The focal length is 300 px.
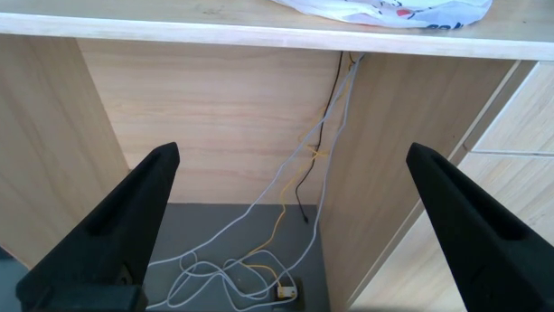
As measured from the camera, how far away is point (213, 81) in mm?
759

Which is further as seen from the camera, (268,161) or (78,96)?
(268,161)

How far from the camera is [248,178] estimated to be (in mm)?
1028

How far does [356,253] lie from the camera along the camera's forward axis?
0.708m

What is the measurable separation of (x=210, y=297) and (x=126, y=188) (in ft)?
3.033

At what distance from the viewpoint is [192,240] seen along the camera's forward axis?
1010 millimetres

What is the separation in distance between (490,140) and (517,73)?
0.081m

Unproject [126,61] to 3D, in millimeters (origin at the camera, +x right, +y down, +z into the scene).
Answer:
(-362, -224, 710)

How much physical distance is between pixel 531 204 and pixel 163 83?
0.775 m

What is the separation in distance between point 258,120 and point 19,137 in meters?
0.528

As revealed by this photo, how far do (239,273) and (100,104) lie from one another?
645mm

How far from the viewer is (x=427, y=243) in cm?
51.3

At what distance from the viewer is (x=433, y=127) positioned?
1.395ft

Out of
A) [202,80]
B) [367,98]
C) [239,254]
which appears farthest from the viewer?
[239,254]

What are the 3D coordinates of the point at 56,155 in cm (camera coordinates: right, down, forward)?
(-46.1, -0.2, 61.0)

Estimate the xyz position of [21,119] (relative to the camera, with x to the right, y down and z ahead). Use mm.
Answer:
(-452, -64, 517)

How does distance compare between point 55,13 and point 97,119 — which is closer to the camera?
point 55,13

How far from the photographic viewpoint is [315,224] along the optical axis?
1062 millimetres

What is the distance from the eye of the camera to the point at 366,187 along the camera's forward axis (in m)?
0.658

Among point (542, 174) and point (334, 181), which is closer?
point (542, 174)

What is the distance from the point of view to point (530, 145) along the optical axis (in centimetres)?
35.0

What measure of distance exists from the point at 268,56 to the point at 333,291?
2.252 ft

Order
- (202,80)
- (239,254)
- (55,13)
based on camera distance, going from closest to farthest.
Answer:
(55,13) < (202,80) < (239,254)
